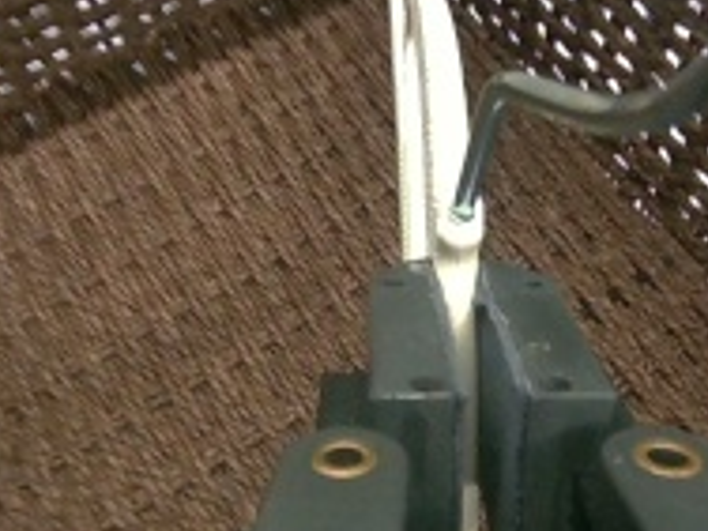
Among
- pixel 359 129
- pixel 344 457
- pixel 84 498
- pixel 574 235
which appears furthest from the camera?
pixel 359 129

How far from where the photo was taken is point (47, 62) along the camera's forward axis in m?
0.304

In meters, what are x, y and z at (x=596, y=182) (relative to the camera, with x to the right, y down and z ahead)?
(0.085, -0.029, 0.281)

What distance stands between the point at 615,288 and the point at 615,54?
0.077m

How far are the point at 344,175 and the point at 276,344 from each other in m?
0.067

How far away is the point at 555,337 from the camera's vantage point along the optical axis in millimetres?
89

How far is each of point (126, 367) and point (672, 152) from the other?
19.1 cm

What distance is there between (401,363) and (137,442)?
0.620 ft

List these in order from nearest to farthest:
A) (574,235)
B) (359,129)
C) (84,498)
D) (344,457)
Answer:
(344,457) → (84,498) → (574,235) → (359,129)

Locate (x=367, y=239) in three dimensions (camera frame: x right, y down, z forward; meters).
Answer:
(0.005, -0.009, 0.279)

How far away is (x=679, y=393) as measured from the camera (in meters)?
0.246

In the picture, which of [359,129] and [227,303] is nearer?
[227,303]

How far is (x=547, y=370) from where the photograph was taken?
3.23 inches

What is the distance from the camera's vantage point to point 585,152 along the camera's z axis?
28.8 centimetres

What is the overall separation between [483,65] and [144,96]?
0.129m

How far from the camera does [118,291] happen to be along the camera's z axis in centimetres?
27.7

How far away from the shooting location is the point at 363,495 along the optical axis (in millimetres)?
66

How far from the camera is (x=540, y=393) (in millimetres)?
78

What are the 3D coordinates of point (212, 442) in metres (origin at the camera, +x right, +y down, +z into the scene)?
(-0.043, 0.054, 0.253)

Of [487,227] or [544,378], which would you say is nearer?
[544,378]

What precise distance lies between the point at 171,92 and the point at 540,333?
0.251 metres

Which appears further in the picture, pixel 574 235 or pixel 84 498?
pixel 574 235

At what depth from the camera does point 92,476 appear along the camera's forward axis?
0.822 ft
